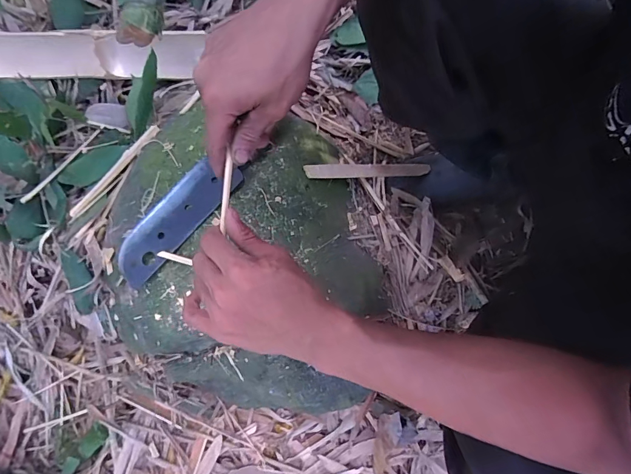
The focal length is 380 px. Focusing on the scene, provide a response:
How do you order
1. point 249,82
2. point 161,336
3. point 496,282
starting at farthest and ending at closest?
point 496,282 → point 161,336 → point 249,82

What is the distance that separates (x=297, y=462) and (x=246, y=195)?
539mm

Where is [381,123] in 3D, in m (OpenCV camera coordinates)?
(0.127, -0.220, 0.729)

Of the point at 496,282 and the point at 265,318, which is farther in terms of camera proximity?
the point at 496,282

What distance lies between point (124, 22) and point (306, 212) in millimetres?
321

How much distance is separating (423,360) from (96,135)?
70.6 cm

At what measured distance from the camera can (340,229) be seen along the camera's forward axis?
58.5 cm

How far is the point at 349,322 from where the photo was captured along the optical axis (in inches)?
12.05

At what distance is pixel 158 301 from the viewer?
515 mm

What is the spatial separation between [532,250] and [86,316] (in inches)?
31.22

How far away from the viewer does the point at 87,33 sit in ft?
2.369

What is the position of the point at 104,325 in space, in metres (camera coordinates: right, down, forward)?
(-0.368, 0.154, 0.659)

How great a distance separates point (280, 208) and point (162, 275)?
0.186 meters

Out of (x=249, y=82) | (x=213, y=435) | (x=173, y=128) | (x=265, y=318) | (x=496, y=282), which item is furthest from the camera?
(x=213, y=435)

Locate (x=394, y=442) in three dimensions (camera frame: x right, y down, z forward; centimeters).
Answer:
(14.5, 37.5, 69.2)

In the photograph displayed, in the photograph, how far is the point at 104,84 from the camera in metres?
0.780

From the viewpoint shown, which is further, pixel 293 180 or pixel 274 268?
pixel 293 180

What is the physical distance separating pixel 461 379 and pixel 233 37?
0.298 m

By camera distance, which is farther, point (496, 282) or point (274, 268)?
point (496, 282)

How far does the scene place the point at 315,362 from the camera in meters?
0.316

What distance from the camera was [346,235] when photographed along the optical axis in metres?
0.591

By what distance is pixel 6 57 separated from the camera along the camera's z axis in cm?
80.1

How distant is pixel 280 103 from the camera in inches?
11.60
